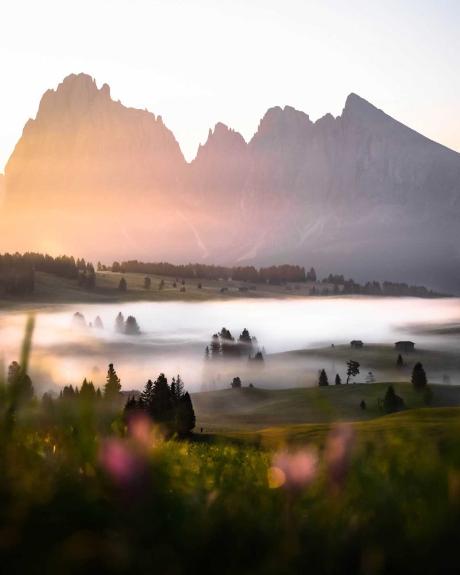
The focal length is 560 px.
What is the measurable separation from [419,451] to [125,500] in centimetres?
147

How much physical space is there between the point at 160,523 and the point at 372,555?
2.75ft

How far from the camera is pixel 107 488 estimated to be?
2.50 m

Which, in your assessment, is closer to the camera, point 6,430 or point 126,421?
point 6,430

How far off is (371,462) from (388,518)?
2.16 ft

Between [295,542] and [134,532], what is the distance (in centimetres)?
64

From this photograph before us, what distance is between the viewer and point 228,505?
7.89ft

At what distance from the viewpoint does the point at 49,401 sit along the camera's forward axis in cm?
363

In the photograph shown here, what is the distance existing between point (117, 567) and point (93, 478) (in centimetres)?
56

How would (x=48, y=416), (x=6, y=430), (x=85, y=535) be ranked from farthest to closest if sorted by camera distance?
(x=48, y=416) > (x=6, y=430) > (x=85, y=535)

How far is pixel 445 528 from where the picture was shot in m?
2.19

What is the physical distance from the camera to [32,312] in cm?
219

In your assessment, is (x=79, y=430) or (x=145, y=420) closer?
(x=79, y=430)

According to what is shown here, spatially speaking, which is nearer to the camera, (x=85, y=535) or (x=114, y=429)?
(x=85, y=535)

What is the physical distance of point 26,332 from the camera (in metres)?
2.29

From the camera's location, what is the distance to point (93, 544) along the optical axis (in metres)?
2.16

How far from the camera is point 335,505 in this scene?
2.36 metres

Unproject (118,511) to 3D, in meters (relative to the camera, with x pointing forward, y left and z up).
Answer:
(2.37, 0.47, -0.94)

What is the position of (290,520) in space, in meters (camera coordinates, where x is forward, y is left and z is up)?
(2.31, -0.25, -0.95)

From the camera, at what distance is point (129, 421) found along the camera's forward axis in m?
3.75

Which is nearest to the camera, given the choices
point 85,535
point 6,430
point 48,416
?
point 85,535

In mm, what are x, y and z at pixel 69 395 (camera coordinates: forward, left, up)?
(4086, 1166, -782)

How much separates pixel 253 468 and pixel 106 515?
44.1 inches
